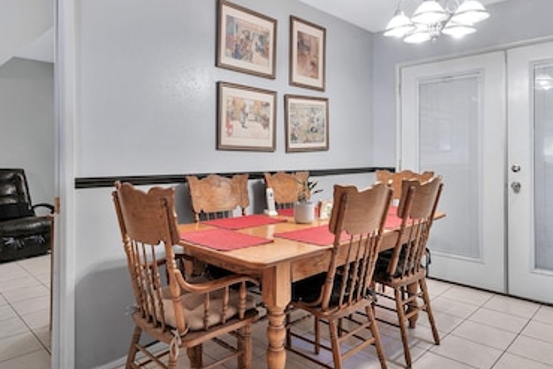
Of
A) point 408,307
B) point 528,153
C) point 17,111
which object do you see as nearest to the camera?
point 408,307

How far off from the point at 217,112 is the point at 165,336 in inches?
63.4

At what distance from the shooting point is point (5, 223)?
4507 millimetres

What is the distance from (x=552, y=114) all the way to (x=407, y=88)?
1.29 meters

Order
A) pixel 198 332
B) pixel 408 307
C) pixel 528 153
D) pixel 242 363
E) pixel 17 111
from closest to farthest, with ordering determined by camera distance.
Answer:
pixel 198 332 < pixel 242 363 < pixel 408 307 < pixel 528 153 < pixel 17 111

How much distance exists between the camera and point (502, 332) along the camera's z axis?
9.09ft

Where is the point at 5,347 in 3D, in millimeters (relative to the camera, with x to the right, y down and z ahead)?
(-1728, 1023, 2558)

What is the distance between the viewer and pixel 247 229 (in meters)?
2.23

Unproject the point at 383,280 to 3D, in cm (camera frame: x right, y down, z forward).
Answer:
(61, 54, 230)

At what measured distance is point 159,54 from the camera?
244 cm

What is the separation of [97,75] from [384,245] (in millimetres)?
1870

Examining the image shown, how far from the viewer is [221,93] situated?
9.16ft

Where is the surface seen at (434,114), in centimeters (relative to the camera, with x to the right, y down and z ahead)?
(156, -71, 386)

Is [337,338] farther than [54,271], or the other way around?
[54,271]

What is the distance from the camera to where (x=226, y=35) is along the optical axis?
279cm

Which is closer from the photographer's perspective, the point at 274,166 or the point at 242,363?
the point at 242,363

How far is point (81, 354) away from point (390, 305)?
86.4 inches

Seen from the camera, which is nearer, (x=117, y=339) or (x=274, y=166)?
(x=117, y=339)

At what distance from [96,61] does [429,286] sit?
336 centimetres

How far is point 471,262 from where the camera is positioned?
3.67m

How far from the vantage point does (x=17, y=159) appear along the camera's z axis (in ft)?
18.0

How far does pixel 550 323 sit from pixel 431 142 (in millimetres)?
1780

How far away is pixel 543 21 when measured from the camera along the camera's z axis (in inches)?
124
